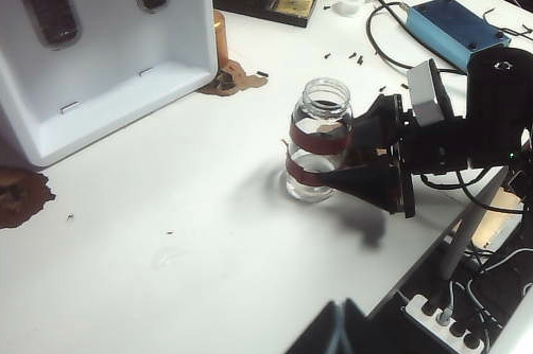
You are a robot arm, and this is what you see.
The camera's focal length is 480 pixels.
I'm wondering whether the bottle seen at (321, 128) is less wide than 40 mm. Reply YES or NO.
NO
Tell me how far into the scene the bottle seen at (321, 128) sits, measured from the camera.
roughly 0.449 m
